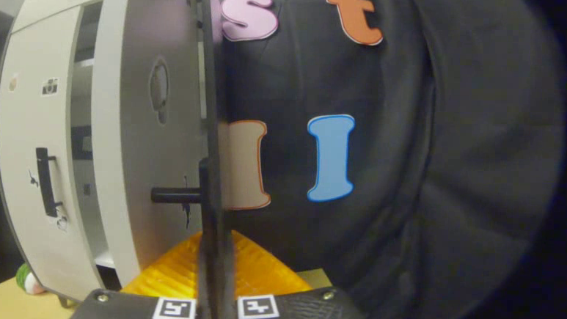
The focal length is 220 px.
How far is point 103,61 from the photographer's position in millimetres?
62

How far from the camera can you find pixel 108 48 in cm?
6.2

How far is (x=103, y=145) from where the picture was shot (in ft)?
0.231

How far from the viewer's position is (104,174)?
0.072m

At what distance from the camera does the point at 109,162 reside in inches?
2.86
